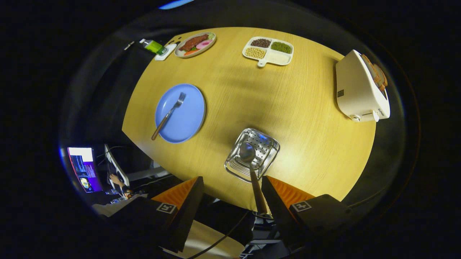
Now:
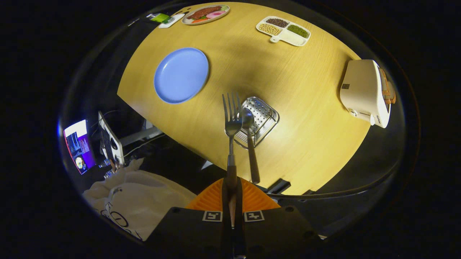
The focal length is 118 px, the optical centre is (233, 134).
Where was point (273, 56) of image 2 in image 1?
[264, 82]
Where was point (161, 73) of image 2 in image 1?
[161, 111]
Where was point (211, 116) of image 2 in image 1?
[213, 153]
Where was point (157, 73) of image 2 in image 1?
[157, 111]
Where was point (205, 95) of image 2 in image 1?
[205, 133]
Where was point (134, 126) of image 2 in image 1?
[141, 163]
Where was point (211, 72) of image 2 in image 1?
[208, 109]
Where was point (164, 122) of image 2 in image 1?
[168, 162]
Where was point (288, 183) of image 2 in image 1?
hidden
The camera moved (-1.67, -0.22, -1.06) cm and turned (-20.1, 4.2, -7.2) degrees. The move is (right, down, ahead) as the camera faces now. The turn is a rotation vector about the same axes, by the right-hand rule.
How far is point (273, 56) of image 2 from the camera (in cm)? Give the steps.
Match in image 1: (264, 82)
Lens distortion: too large to triangulate
Depth by eye ≈ 23.9 cm
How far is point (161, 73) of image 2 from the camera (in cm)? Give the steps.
Match in image 1: (161, 111)
Lens distortion: too large to triangulate
Depth by eye ≈ 29.4 cm
